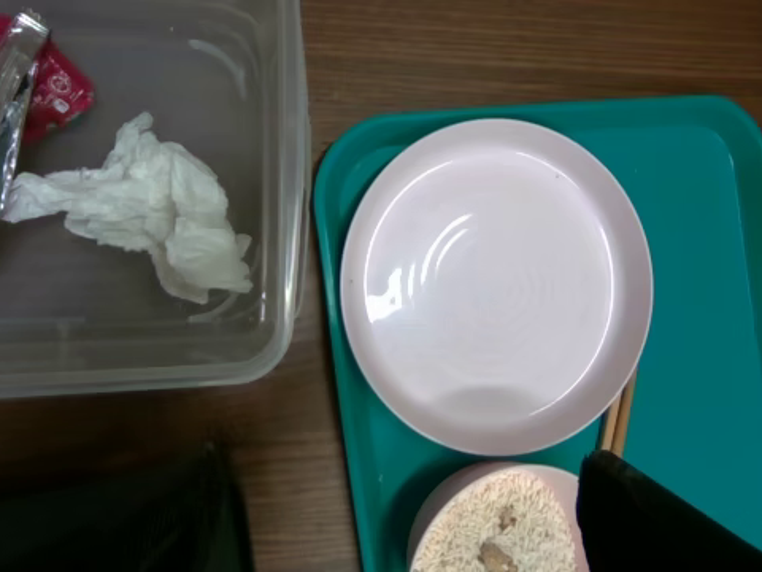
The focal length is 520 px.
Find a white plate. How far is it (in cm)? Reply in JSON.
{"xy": [499, 267], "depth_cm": 30.2}
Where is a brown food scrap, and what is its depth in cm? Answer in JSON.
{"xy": [488, 548], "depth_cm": 28.4}
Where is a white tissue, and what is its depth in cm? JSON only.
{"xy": [145, 204], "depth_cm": 22.6}
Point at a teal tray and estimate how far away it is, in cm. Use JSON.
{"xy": [716, 442], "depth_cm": 34.2}
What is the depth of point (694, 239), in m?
0.34
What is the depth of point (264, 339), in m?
0.18
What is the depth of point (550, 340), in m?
0.31
